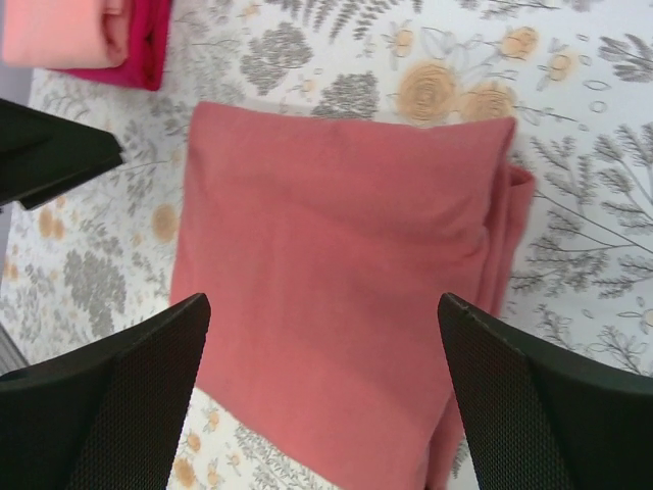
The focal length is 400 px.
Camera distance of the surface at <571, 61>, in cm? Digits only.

21.1

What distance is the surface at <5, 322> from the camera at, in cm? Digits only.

66.0

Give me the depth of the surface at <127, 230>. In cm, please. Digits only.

45.0

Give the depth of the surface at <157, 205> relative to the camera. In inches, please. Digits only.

16.4

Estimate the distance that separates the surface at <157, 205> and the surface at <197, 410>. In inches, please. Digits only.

8.3

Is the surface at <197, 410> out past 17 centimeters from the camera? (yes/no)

yes

